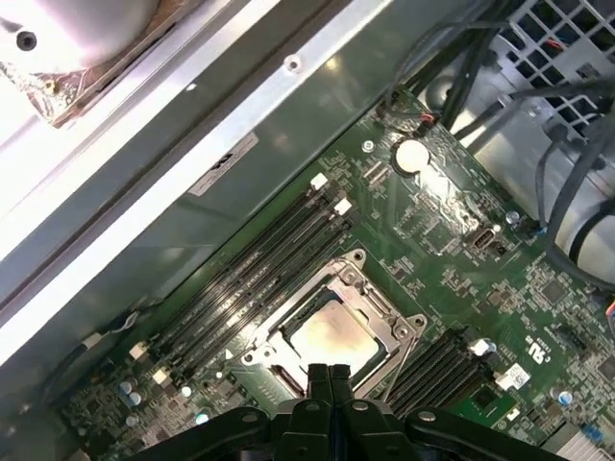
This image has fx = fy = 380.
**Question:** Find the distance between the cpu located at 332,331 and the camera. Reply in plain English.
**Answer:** The distance from the camera to the cpu located at 332,331 comes out to 23.0 centimetres.

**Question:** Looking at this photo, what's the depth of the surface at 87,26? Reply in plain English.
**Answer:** The depth of the surface at 87,26 is 23.9 centimetres.

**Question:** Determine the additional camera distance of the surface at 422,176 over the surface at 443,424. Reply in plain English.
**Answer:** The surface at 422,176 is farther from the camera than the surface at 443,424 by 13.6 centimetres.

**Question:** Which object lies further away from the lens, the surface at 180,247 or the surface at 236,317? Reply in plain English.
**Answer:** Of the surface at 180,247 and the surface at 236,317, the one sitting further away is the surface at 236,317.

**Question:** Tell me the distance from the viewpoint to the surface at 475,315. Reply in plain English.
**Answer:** The distance from the camera to the surface at 475,315 is 23.7 centimetres.

